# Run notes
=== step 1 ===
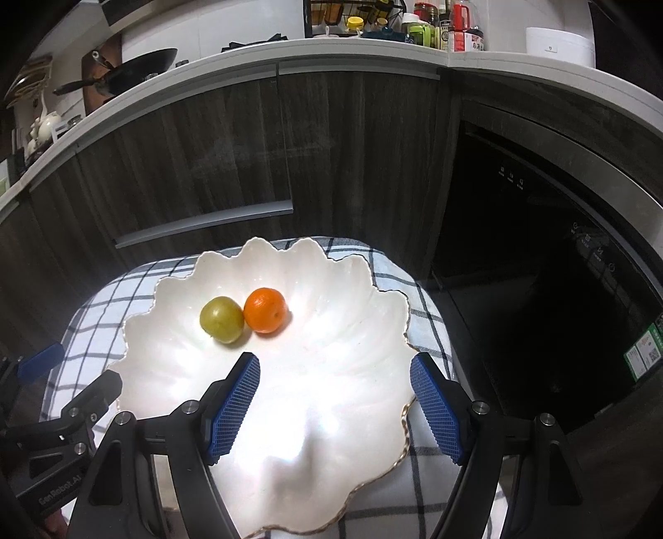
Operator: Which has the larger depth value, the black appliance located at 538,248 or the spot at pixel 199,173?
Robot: the spot at pixel 199,173
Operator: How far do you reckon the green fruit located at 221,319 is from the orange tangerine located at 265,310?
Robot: ~0.047 meters
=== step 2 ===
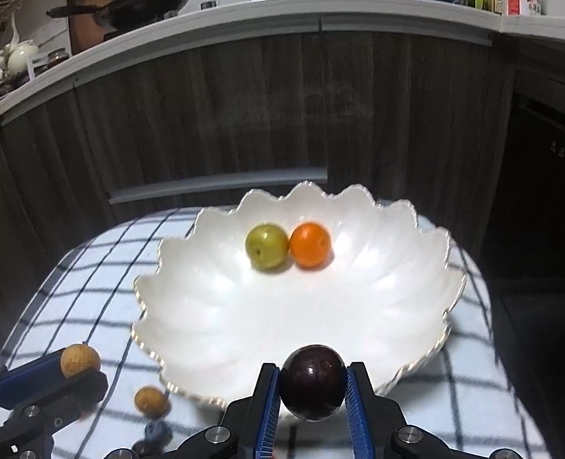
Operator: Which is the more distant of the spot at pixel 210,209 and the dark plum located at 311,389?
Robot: the spot at pixel 210,209
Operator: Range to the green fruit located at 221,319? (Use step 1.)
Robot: ~0.236 meters
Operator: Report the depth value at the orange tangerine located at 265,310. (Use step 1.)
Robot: ~0.243 meters
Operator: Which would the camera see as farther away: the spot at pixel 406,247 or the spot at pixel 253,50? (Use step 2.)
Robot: the spot at pixel 253,50
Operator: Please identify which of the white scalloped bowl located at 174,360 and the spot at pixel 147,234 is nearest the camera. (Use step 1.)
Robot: the white scalloped bowl located at 174,360
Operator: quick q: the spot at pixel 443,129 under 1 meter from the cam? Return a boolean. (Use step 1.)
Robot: true
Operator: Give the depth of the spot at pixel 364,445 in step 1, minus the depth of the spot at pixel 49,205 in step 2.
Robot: -0.678 meters
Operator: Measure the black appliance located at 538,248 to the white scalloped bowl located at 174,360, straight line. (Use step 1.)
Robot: ~0.533 meters
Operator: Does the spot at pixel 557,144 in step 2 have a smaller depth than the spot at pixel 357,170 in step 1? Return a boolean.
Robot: true
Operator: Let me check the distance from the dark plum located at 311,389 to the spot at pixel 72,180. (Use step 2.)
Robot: ~0.933 meters
